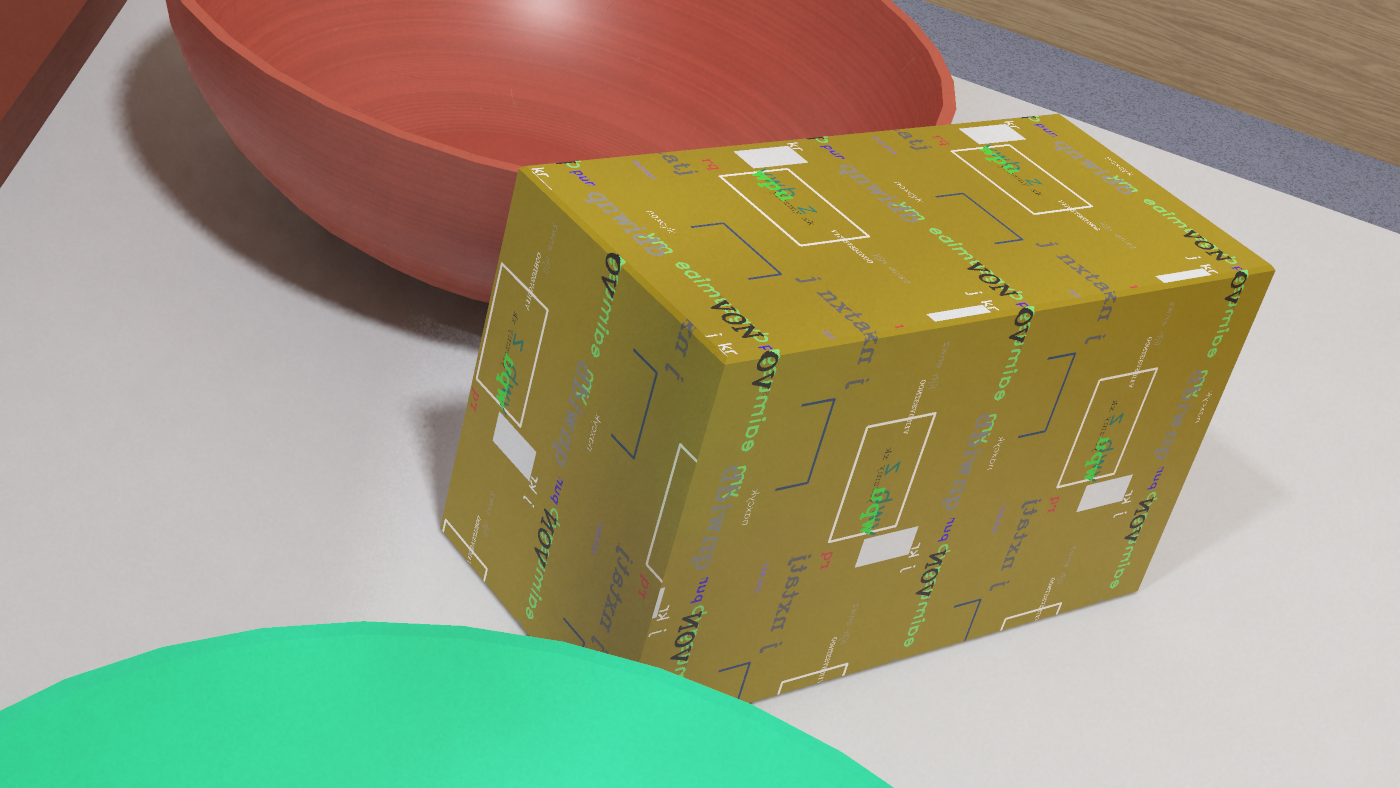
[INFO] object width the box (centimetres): 9.6
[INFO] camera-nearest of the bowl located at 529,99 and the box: box
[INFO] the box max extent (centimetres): 14.4
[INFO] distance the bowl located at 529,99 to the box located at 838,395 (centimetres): 22.5
